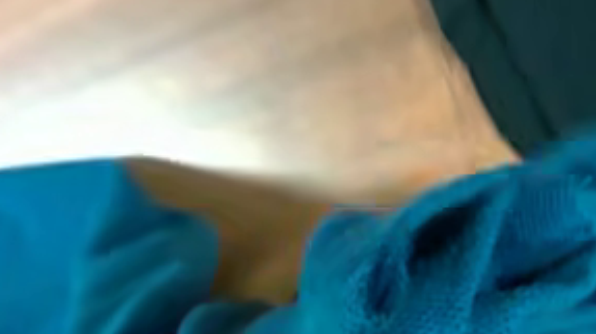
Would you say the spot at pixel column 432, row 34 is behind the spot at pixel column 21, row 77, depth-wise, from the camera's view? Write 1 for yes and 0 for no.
0
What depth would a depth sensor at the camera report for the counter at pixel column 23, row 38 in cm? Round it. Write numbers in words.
Forty-seven centimetres.
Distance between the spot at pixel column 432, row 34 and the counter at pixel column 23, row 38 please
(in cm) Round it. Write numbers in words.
Twenty-eight centimetres.
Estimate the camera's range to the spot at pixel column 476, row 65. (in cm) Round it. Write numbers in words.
Thirty-three centimetres.
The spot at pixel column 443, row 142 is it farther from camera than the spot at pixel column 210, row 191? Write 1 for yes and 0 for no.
0
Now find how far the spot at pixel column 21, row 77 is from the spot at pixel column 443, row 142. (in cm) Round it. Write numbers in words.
Twenty-nine centimetres.
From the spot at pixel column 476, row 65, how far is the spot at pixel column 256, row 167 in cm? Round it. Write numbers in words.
Fourteen centimetres.
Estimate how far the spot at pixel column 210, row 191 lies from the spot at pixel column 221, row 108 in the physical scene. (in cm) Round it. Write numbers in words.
Five centimetres.
